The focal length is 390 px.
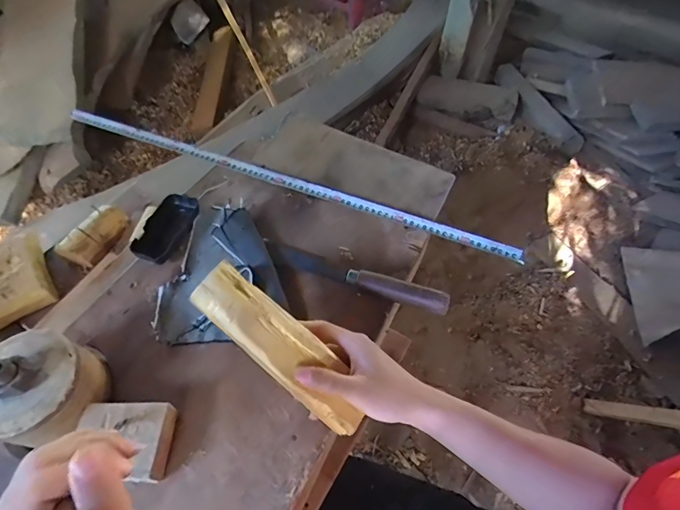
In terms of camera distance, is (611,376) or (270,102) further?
(270,102)

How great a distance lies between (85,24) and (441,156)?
161.4 cm

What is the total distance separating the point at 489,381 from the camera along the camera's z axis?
1188 mm

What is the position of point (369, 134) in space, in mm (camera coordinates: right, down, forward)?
(136, -550, 1780)

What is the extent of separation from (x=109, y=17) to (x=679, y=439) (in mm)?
2579

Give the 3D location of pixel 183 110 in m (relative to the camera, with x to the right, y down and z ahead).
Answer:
(-0.760, -0.701, 1.885)

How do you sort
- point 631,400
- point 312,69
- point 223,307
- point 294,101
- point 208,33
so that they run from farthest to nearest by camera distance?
point 208,33, point 312,69, point 294,101, point 631,400, point 223,307

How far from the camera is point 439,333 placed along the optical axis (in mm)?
1269

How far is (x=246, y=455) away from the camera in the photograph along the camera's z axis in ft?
1.331

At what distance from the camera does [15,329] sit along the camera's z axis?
59.6 cm

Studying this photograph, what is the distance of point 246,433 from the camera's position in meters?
0.417

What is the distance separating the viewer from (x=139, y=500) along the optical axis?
1.247 feet

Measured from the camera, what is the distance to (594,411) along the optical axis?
1.114 meters

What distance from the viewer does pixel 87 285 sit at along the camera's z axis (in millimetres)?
525

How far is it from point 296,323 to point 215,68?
206.1 cm

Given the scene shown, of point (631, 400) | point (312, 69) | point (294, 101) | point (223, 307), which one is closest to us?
point (223, 307)

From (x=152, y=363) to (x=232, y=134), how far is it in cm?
142.7

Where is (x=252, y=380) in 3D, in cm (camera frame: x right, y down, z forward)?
(-10.0, 14.4, 44.5)

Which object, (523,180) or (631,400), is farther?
(523,180)

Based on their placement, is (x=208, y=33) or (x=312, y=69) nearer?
(x=312, y=69)

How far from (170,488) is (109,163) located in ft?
5.521

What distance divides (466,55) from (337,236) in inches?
71.61

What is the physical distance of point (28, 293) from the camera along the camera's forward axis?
56.9 cm
